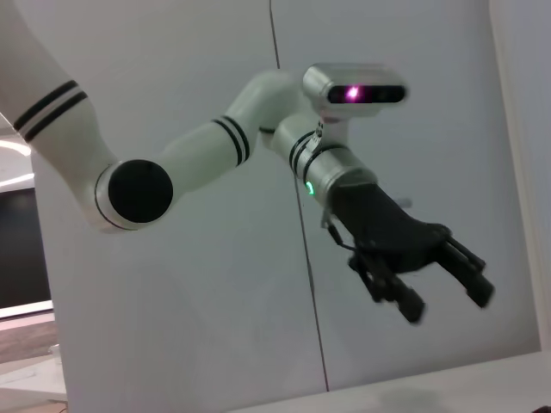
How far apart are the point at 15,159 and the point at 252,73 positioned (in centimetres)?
253.3

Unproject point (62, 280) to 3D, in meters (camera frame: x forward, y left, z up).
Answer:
(0.740, 0.308, -0.103)

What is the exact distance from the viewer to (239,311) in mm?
786

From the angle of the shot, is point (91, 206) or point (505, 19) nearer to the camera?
point (91, 206)

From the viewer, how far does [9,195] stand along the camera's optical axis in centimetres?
321.2

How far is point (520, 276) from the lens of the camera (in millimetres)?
863

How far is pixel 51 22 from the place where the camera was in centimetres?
73.6

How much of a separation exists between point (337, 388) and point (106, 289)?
1.246ft

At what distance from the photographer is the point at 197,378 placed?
774 millimetres

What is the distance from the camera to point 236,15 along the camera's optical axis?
0.775 m

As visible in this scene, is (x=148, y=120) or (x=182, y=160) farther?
(x=148, y=120)

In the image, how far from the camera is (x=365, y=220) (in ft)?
1.566

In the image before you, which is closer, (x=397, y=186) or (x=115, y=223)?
(x=115, y=223)

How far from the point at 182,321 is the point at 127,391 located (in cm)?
12.3

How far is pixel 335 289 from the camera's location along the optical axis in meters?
0.813

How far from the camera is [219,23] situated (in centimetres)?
77.2

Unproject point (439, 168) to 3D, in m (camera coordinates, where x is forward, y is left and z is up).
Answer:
(0.837, -0.253, 0.064)

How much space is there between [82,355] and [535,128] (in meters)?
0.744

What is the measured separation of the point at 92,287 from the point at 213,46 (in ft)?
1.281

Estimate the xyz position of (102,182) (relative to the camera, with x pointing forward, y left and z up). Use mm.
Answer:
(448, 152, 21)

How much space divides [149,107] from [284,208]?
0.814 feet
